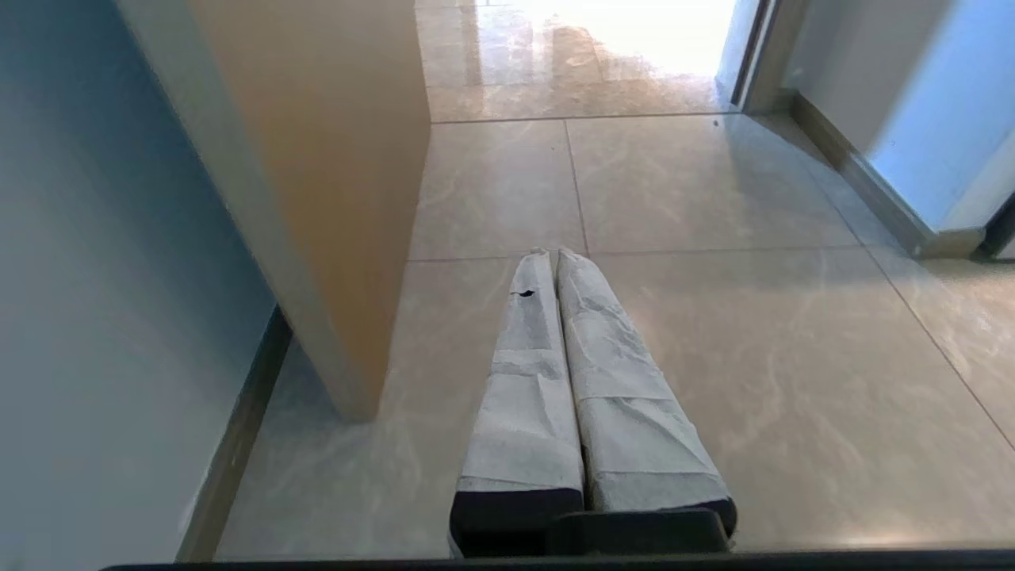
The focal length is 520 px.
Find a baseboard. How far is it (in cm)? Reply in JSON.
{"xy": [924, 243], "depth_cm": 107.3}
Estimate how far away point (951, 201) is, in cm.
101.4
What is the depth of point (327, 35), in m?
0.703
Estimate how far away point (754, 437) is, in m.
0.833
